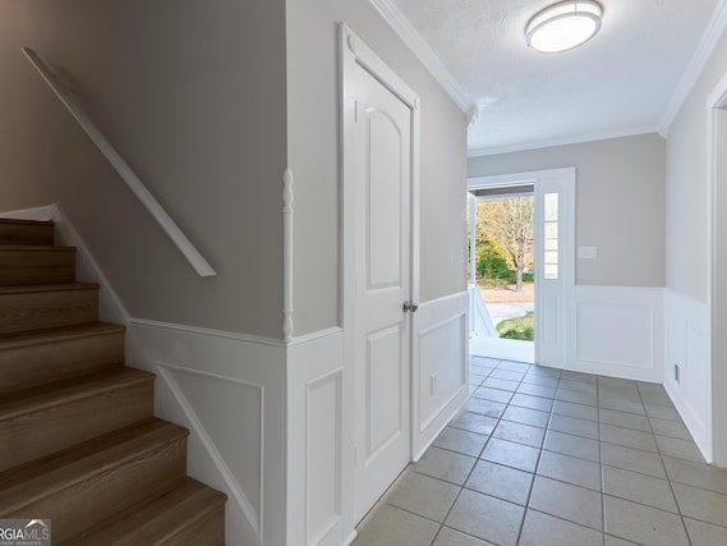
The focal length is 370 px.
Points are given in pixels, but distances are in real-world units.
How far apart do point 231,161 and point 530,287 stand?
7.12 m

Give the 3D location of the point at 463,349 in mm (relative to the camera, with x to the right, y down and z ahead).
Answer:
(811, 620, 2932)

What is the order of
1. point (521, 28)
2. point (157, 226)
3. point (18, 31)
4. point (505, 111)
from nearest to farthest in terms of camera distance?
point (157, 226)
point (521, 28)
point (18, 31)
point (505, 111)

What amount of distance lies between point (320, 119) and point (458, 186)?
1.69 meters

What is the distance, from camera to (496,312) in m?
7.30

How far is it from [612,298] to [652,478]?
2.07 metres

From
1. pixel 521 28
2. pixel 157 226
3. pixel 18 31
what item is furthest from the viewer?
pixel 18 31

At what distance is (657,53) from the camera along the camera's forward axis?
217 centimetres

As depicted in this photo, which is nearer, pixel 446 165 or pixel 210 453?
pixel 210 453

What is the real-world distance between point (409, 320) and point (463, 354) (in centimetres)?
108

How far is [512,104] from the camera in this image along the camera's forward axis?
2.95 m

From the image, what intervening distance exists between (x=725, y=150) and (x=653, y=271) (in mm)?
1738

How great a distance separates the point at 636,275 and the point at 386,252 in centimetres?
297

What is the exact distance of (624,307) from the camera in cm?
350

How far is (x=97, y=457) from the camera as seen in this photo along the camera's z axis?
1336mm

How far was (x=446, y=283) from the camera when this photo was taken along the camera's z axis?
104 inches

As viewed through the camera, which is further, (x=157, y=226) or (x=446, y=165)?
(x=446, y=165)

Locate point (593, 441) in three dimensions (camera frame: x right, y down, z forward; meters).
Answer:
(1.49, 1.09, 2.30)

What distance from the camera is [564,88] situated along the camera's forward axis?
2666 millimetres

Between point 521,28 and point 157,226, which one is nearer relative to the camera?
point 157,226

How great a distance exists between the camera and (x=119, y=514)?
1.30 m

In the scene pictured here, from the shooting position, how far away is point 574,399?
2.98 meters

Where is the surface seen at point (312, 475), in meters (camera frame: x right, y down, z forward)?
(-0.19, 0.75, 1.37)
